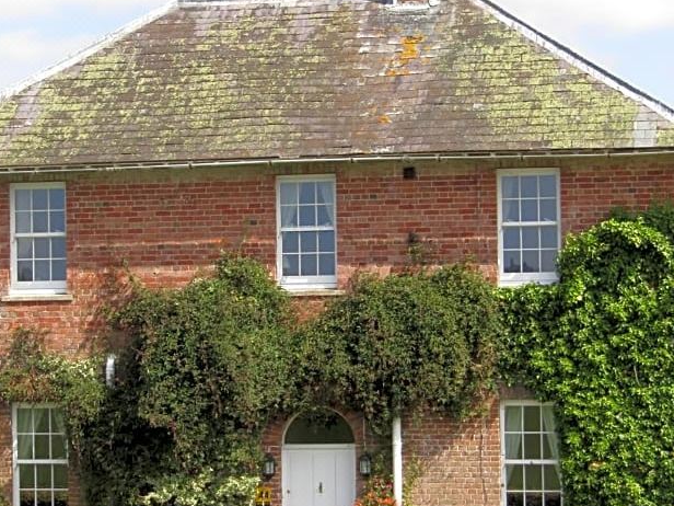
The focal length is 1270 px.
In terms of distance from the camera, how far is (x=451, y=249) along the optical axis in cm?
1811

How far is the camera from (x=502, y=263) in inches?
713

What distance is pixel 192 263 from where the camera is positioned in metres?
18.5

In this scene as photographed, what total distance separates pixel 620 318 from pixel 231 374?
5.26 metres

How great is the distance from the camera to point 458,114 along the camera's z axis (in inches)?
726

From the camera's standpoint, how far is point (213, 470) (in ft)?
57.5

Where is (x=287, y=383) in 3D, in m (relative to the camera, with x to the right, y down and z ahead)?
(-0.69, 1.80, 17.53)

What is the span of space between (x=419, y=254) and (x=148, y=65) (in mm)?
5560

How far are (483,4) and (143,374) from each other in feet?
26.6

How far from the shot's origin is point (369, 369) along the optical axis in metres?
17.2

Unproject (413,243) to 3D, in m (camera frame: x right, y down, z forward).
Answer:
(1.08, -0.13, 18.15)

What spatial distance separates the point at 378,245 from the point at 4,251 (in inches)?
219

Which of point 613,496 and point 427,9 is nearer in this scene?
point 613,496

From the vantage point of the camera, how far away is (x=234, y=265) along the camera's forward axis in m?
18.2

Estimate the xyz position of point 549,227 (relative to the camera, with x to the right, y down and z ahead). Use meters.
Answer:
(2.98, -0.36, 18.04)

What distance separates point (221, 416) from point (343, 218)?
132 inches

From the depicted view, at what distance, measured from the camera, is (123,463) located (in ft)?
58.2

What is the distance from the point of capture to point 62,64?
20.3 m

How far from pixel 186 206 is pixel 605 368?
250 inches
